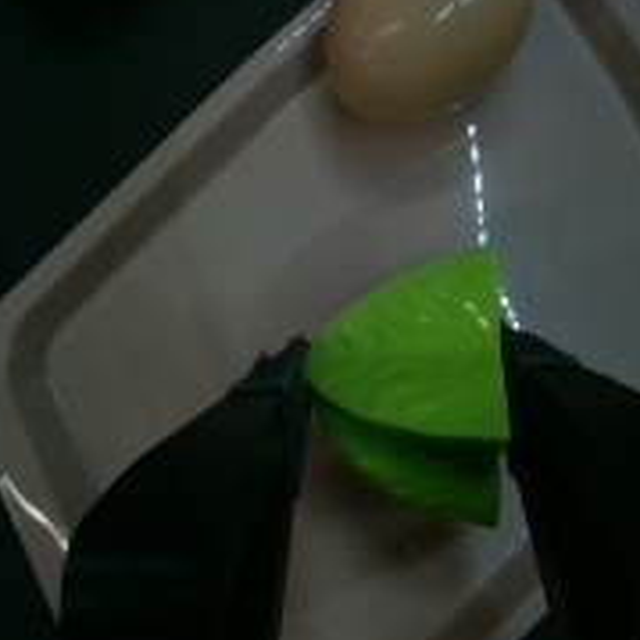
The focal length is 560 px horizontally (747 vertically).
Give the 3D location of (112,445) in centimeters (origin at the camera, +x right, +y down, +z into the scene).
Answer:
(-5.8, 2.6, 16.4)

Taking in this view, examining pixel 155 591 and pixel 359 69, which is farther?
pixel 359 69

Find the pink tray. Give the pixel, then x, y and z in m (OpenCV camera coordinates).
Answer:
[623,141], at (0.094, -0.042, 0.164)

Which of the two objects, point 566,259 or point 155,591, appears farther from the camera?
point 566,259

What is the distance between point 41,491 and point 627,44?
0.631 feet

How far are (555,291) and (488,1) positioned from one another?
6.6cm

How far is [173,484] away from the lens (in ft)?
0.277

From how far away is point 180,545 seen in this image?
0.075 metres

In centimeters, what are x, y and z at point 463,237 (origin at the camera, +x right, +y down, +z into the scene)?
(4.3, -1.8, 16.4)

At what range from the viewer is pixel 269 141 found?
16.6cm

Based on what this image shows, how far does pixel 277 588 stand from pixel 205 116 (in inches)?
3.86

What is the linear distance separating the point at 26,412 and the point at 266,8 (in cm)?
10.9

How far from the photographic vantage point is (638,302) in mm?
162

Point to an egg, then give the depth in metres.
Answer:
(437,1), 0.136 metres

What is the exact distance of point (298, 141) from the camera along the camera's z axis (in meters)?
0.166

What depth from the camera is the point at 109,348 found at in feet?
0.541

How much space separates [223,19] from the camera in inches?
6.62

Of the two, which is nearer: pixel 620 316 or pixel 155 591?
pixel 155 591

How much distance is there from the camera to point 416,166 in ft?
0.542
